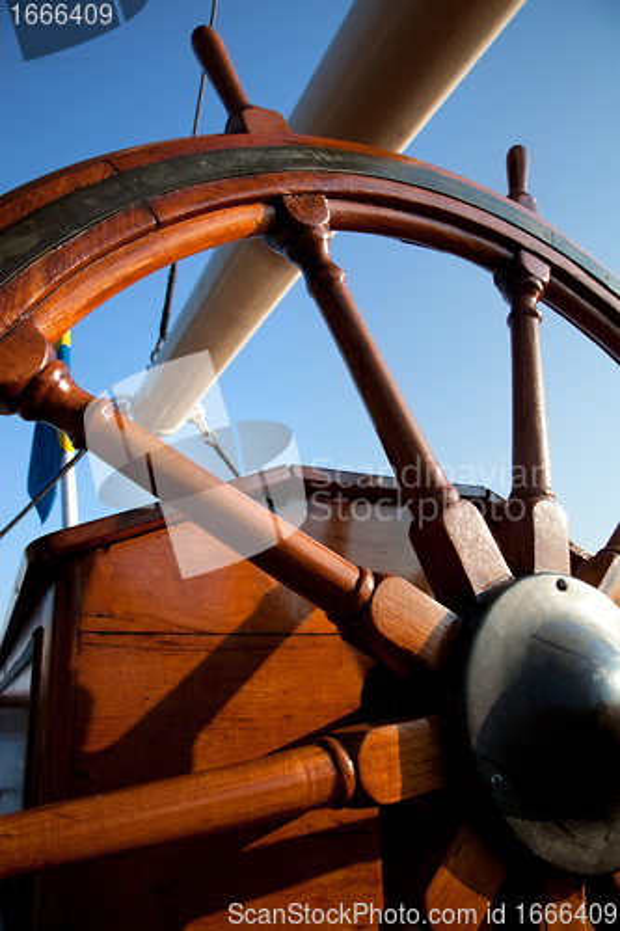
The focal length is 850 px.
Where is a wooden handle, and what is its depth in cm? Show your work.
Location: (218, 69)
Edge pixels: (198, 26), (239, 112)
Apparent size = sqrt((239 - 198)**2 + (112 - 26)**2) = 95 px
True size ~ 11.1 cm
Depth = focal length * true size / apparent size = 850 * 11.1 / 95 = 99.3 cm
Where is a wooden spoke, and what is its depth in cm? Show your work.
Location: (529, 414)
Edge pixels: (518, 146), (537, 570)
Apparent size = sqrt((537 - 518)**2 + (570 - 146)**2) = 424 px
True size ~ 48.0 cm
Depth = focal length * true size / apparent size = 850 * 48.0 / 424 = 96.2 cm
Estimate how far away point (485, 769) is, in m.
0.75
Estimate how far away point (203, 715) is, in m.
0.90
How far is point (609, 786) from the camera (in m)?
0.77
